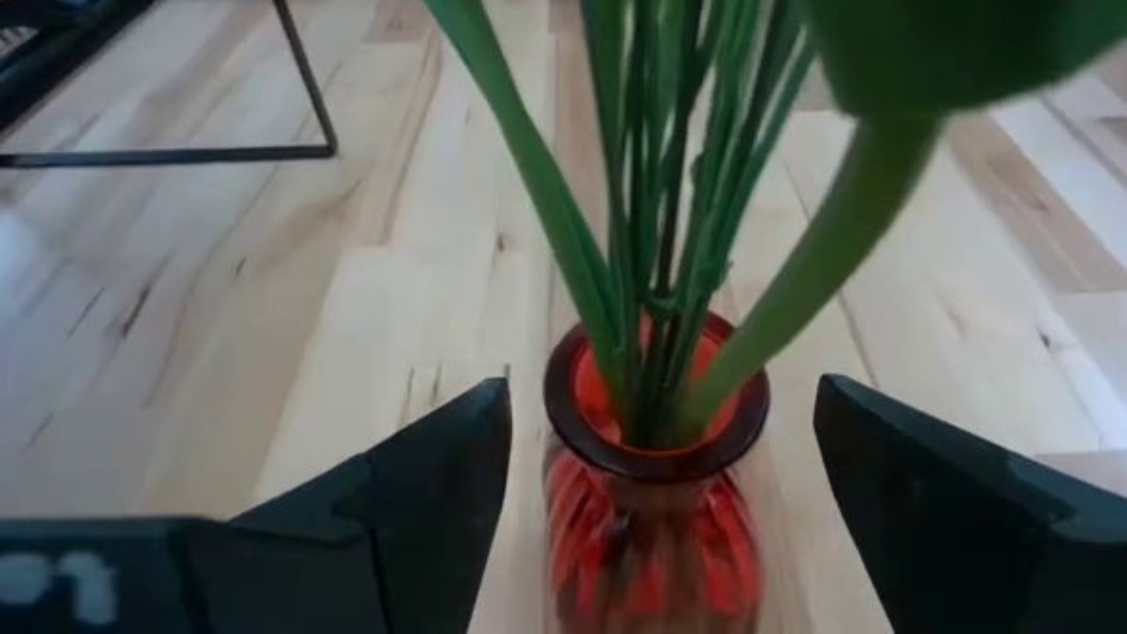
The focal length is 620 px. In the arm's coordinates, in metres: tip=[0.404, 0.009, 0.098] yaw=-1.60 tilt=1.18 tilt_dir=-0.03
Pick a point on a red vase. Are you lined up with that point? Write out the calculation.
Red vase: at (653, 556)
Going straight down, the gripper lands at: (670, 404)
Offset right in the picture: about -0.003 m
Offset up in the picture: about -0.014 m
Picture right, in the arm's axes = (cos(yaw), sin(yaw)) = (cos(-1.60), sin(-1.60)) = (-0.029, -1.000)
Picture up, in the arm's axes = (-sin(yaw), cos(yaw)) = (1.000, -0.029)
Move = offset right * picture right + offset up * picture up = -0.003 * (-0.029, -1.000) + (-0.014) * (1.000, -0.029) = (-0.014, 0.003) m
Goal = tip + move = (0.404, 0.009) + (-0.014, 0.003) = (0.390, 0.012) m
Length of the move = sqrt((-0.014)^2 + 0.003^2) = 0.014 m
Lined up (within 0.02 m)? 0.014 < 0.02, so yes
